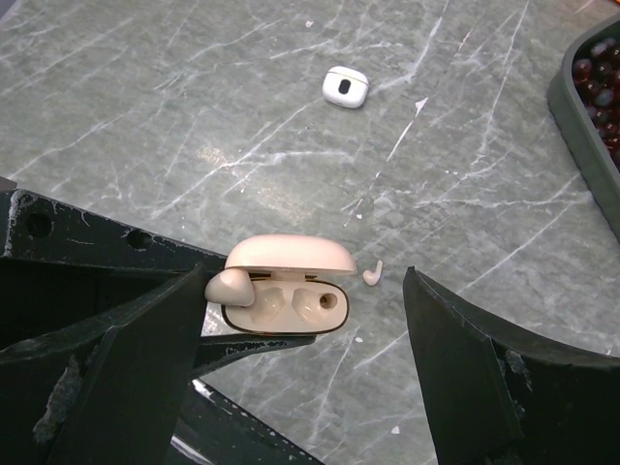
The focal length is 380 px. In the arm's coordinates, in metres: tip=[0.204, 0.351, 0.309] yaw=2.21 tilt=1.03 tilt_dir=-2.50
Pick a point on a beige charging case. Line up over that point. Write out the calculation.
Beige charging case: at (267, 290)
Spot straight below the gripper: (304, 278)
Error right in the picture ≈ -0.015 m
Error up in the picture ≈ -0.005 m
Picture right, in the arm's axes = (cos(yaw), sin(yaw)) = (cos(2.21), sin(2.21)) = (-0.597, 0.803)
Picture up, in the arm's axes = (-sin(yaw), cos(yaw)) = (-0.803, -0.597)
Move = error right · picture right + error up · picture up = -0.015 · (-0.597, 0.803) + (-0.005) · (-0.803, -0.597) = (0.013, -0.009) m
Goal = tip + move = (0.204, 0.351) + (0.013, -0.009) = (0.217, 0.342) m
Length of the move = √(0.013² + (-0.009)²) = 0.016 m
Lined up before the move (within 0.02 m)? 0.016 < 0.02, so yes
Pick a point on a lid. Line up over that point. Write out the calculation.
Lid: at (272, 252)
Spot straight below the gripper: (304, 278)
Error right in the picture ≈ -0.011 m
Error up in the picture ≈ 0.008 m
Picture right, in the arm's axes = (cos(yaw), sin(yaw)) = (cos(2.21), sin(2.21)) = (-0.597, 0.803)
Picture up, in the arm's axes = (-sin(yaw), cos(yaw)) = (-0.803, -0.597)
Move = error right · picture right + error up · picture up = -0.011 · (-0.597, 0.803) + 0.008 · (-0.803, -0.597) = (0.000, -0.014) m
Goal = tip + move = (0.204, 0.351) + (0.000, -0.014) = (0.204, 0.337) m
Length of the move = √(0.000² + (-0.014)²) = 0.014 m
Lined up before the move (within 0.02 m)? 0.014 < 0.02, so yes
